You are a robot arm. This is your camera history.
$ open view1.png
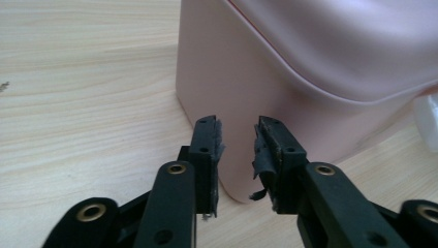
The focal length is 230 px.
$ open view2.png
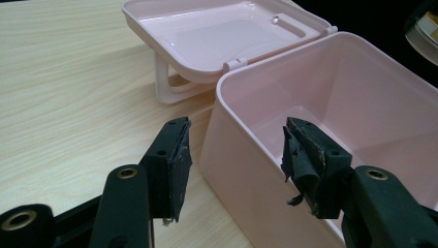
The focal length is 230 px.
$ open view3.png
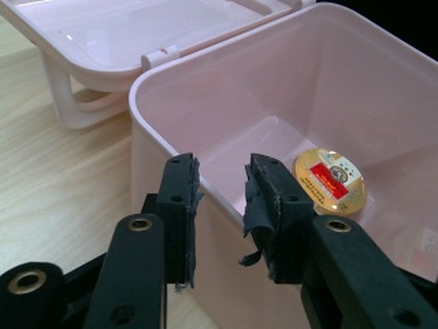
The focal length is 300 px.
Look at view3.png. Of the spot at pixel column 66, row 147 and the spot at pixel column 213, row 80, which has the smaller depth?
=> Comparing how far the spot at pixel column 66, row 147 and the spot at pixel column 213, row 80 are from the camera, the nearer is the spot at pixel column 213, row 80.
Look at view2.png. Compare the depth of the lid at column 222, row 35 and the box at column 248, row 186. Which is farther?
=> Of the two, the lid at column 222, row 35 and the box at column 248, row 186, the farther is the lid.
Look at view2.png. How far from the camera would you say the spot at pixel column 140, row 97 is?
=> The estimated depth of the spot at pixel column 140, row 97 from the camera is 30.2cm.
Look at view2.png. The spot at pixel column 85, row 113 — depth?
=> From the lens, the spot at pixel column 85, row 113 is about 26.9cm away.
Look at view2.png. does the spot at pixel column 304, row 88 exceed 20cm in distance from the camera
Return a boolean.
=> True
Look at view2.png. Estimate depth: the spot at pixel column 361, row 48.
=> The camera depth at the spot at pixel column 361, row 48 is 25.9cm.
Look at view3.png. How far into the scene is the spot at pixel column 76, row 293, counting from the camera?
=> The distance between the lens and the spot at pixel column 76, row 293 is 6.3cm.
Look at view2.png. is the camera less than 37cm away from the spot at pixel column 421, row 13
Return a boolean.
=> True
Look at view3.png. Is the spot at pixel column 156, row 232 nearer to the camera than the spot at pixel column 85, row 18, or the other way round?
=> When the spot at pixel column 85, row 18 and the spot at pixel column 156, row 232 are compared by distance to the camera, the closer is the spot at pixel column 156, row 232.
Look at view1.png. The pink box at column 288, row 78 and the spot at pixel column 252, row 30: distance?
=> The estimated distance from the spot at pixel column 252, row 30 to the pink box at column 288, row 78 is 2.4cm.
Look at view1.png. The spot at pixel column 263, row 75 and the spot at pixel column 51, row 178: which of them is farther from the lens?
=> Of the spot at pixel column 263, row 75 and the spot at pixel column 51, row 178, the one with the larger depth is the spot at pixel column 51, row 178.
